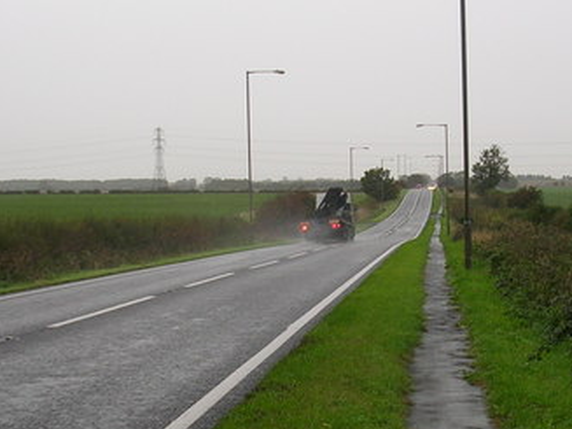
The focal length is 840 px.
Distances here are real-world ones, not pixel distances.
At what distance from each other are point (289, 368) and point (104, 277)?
1366 cm

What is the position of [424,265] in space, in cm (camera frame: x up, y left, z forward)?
(-147, -400, 2416)

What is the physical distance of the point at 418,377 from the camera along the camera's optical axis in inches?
338

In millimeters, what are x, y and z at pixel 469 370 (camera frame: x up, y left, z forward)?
(-1651, -1946, 8803)

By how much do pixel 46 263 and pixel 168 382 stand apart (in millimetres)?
20202

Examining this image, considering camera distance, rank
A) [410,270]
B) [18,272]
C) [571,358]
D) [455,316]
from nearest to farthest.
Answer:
[571,358] < [455,316] < [410,270] < [18,272]

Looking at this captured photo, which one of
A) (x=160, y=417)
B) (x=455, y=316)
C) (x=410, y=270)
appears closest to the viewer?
(x=160, y=417)

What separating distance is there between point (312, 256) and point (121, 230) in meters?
9.73

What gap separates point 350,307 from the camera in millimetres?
13328

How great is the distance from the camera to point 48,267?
27.0 m

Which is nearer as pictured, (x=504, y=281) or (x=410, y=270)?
(x=504, y=281)

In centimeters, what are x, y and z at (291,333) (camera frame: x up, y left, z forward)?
(-158, -7, 1116)

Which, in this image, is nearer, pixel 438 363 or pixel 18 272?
pixel 438 363

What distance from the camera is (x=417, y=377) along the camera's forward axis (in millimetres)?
8593

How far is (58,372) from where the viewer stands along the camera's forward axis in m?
8.74

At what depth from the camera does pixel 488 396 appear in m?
7.51

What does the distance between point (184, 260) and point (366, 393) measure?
21756 mm

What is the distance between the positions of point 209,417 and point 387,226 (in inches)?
2529

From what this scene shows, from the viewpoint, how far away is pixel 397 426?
6387 mm

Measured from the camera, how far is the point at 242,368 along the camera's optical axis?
8812 millimetres

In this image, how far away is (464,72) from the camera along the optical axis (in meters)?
20.6

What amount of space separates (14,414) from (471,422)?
12.2 ft
